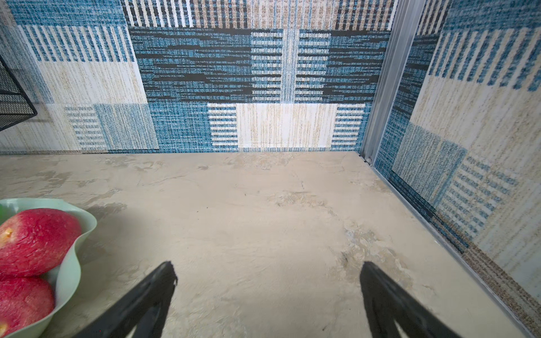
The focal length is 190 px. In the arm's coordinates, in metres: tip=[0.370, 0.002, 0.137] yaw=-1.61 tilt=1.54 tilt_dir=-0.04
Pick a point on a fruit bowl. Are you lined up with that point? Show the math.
Fruit bowl: pixel (62, 277)
Spot straight below the gripper: below the image
Error right in the image ≈ -0.181 m
Error up in the image ≈ 0.049 m
Image right, in the arm's axes = (cos(yaw), sin(yaw)) = (cos(-1.61), sin(-1.61)) = (-0.039, -0.999)
Image up, in the arm's axes = (-sin(yaw), cos(yaw)) = (0.999, -0.039)
Move = error right × image right + error up × image up = -0.181 × (-0.039, -0.999) + 0.049 × (0.999, -0.039) = (0.056, 0.179) m
New position = tip + move = (0.370, 0.002) + (0.056, 0.179) = (0.426, 0.181) m
Length of the move = √(0.056² + 0.179²) = 0.188 m
Lined up (within 0.02 m)? 0.188 ≥ 0.02, so no
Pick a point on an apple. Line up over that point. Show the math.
Apple: pixel (51, 230)
Spot straight below the gripper: below the image
Error right in the image ≈ -0.195 m
Error up in the image ≈ 0.070 m
Image right, in the arm's axes = (cos(yaw), sin(yaw)) = (cos(-1.61), sin(-1.61)) = (-0.039, -0.999)
Image up, in the arm's axes = (-sin(yaw), cos(yaw)) = (0.999, -0.039)
Move = error right × image right + error up × image up = -0.195 × (-0.039, -0.999) + 0.070 × (0.999, -0.039) = (0.078, 0.192) m
New position = tip + move = (0.370, 0.002) + (0.078, 0.192) = (0.448, 0.194) m
Length of the move = √(0.078² + 0.192²) = 0.207 m
Already lined up (within 0.02 m)? 0.207 ≥ 0.02, so no
